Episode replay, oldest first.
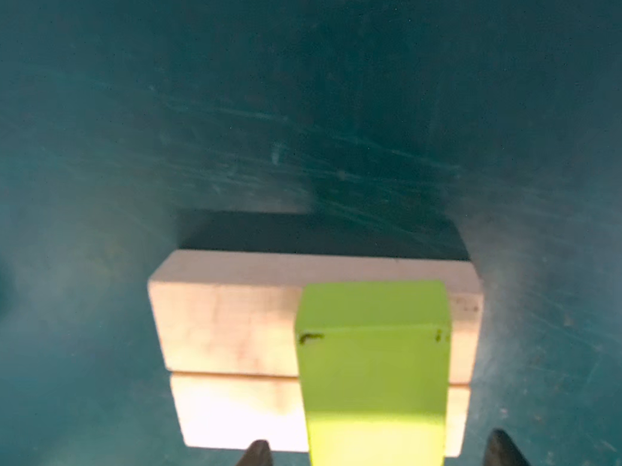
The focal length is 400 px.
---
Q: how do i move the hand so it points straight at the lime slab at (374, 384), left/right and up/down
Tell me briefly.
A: Jog 0.002 m to the right and 0.027 m up.
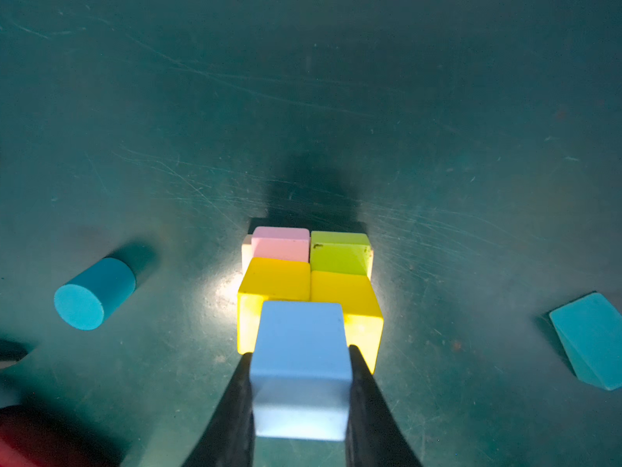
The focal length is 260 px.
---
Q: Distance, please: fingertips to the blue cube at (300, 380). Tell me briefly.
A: The gap is 0.023 m.
